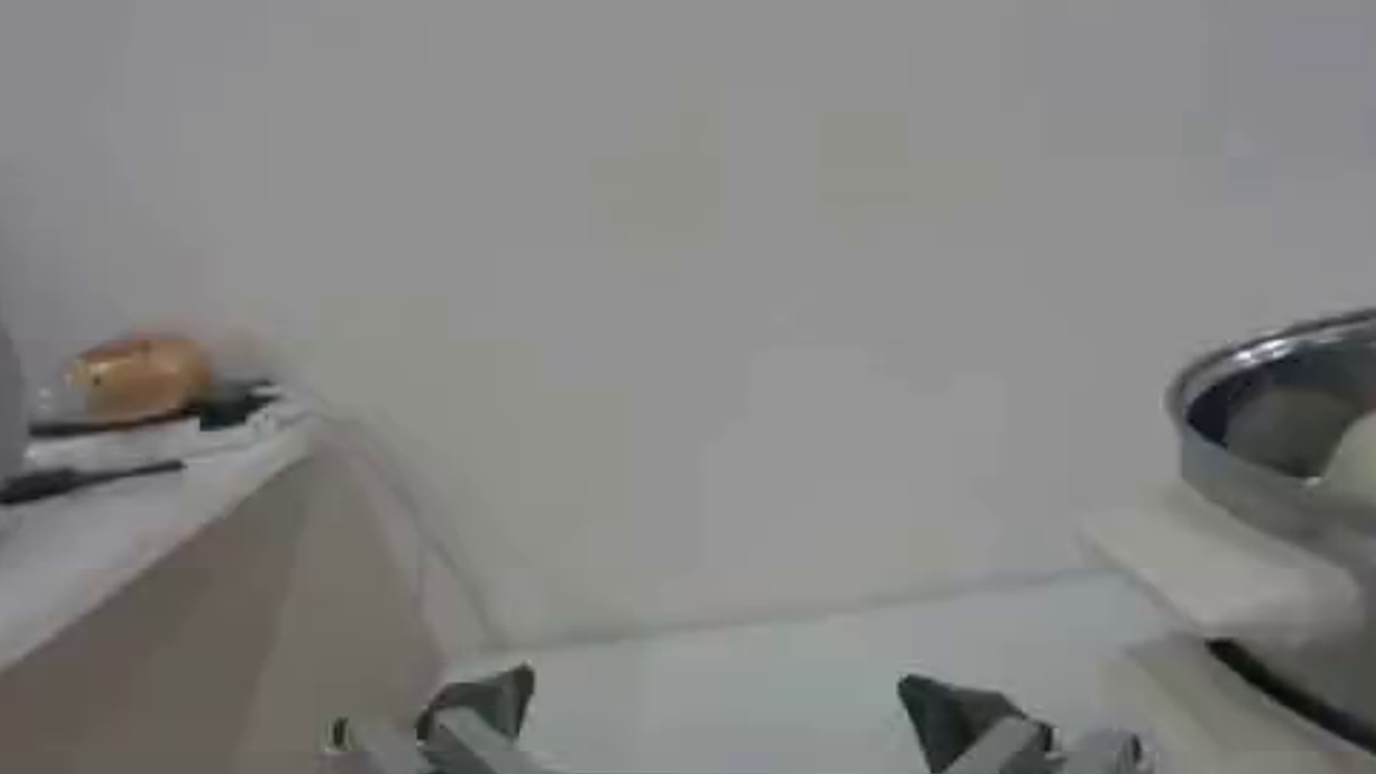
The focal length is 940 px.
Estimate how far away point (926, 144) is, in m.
0.608
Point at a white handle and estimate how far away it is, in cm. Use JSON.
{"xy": [1254, 589], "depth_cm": 26.6}
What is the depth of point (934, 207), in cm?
61.9
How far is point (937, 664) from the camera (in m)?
0.614
